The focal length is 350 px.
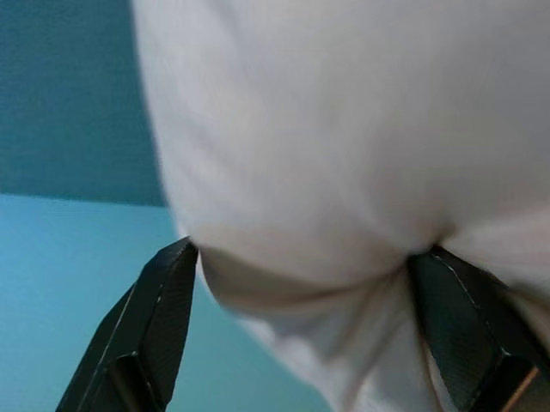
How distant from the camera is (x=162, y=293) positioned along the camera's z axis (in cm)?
7.9

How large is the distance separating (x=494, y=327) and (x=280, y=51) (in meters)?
0.070

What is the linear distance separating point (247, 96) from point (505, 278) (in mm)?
75

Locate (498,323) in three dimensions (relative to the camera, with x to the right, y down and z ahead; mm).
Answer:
(47, 25, 72)

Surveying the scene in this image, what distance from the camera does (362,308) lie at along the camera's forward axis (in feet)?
0.333

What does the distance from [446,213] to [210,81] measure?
0.207ft

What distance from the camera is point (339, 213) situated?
0.081 meters

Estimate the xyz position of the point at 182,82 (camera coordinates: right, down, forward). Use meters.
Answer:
(-0.023, -0.030, 0.086)

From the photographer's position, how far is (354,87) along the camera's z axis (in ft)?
0.215

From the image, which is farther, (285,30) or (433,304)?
(433,304)

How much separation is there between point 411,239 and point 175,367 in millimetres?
67

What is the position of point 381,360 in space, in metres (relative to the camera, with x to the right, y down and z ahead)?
(0.032, 0.047, 0.103)

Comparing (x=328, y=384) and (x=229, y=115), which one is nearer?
(x=229, y=115)

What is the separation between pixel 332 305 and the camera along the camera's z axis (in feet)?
0.332

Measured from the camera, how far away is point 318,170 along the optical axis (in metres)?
0.075

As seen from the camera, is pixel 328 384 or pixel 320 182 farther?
pixel 328 384

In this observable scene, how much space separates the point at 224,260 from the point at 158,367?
32 millimetres

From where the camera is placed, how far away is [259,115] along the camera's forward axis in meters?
0.073

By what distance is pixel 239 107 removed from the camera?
75 millimetres

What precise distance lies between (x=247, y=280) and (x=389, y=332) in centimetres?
4.5

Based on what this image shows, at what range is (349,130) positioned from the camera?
70 mm
